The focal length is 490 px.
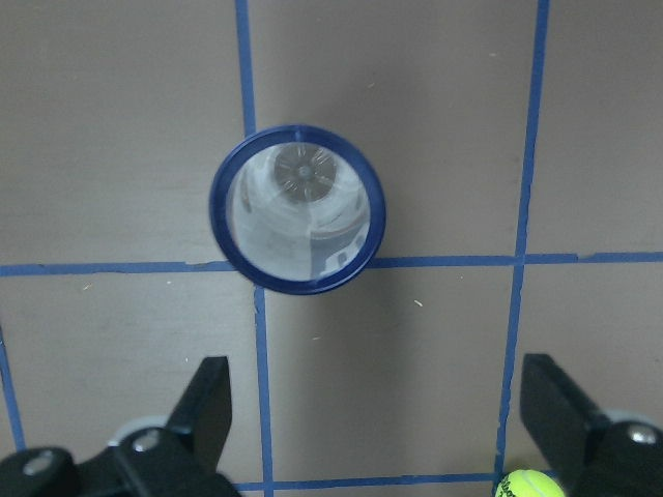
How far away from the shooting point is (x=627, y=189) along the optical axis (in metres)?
0.435

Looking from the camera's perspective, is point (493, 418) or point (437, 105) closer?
point (437, 105)

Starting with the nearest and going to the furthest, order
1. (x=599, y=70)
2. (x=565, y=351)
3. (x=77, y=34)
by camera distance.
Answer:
(x=77, y=34) < (x=599, y=70) < (x=565, y=351)

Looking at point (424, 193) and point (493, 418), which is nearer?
point (424, 193)

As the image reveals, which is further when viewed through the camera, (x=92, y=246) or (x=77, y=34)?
(x=92, y=246)

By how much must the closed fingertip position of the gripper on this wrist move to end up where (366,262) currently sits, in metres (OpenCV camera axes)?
(0.001, -0.032, 0.062)

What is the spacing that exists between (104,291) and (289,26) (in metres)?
0.278

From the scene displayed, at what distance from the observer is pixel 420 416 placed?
0.483 meters

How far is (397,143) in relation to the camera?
41.3 cm

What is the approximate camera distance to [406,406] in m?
0.479

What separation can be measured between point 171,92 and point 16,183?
0.153 metres

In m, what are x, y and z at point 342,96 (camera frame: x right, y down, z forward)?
(0.002, -0.124, 0.400)

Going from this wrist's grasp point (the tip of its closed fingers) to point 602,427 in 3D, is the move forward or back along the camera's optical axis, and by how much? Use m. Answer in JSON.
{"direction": "back", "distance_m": 0.053}

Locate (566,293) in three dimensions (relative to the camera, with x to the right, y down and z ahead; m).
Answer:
(0.214, 0.044, 0.458)

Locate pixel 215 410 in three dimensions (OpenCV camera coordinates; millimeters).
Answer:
(-33, 44, 129)

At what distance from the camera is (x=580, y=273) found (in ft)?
1.489

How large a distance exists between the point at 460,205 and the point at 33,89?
1.200 ft

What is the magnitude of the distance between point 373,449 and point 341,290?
0.575 feet

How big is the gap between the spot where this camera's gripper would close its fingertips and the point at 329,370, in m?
0.316

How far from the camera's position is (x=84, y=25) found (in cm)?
37.6

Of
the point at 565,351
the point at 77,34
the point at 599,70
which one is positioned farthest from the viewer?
the point at 565,351

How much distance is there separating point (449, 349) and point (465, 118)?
0.215m

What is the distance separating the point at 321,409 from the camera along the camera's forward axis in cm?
47.5

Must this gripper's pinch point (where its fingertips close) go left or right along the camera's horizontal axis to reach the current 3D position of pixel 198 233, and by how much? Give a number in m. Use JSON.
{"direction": "left", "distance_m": 0.135}

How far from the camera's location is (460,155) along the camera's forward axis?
41.9 centimetres

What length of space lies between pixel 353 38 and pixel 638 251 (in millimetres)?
324

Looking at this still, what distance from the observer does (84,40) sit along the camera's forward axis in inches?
14.91
